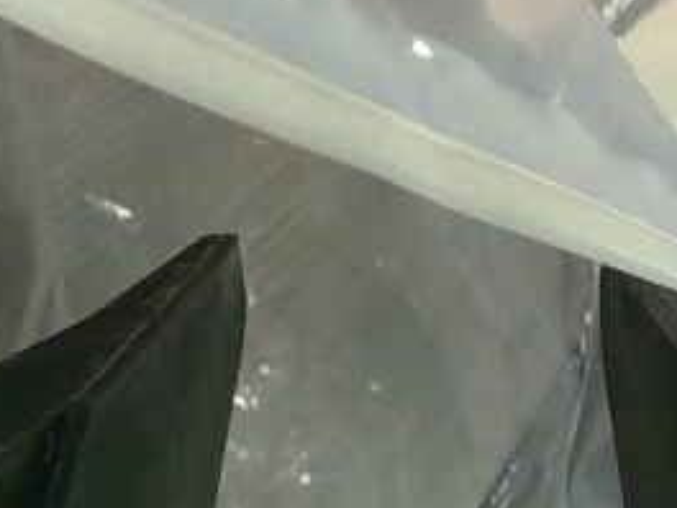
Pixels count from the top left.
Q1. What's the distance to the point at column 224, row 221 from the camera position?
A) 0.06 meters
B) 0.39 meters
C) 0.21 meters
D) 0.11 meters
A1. C) 0.21 meters

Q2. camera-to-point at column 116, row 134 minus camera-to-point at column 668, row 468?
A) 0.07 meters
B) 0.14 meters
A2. A) 0.07 meters

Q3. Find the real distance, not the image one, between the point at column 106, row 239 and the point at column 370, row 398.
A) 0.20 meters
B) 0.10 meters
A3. B) 0.10 meters

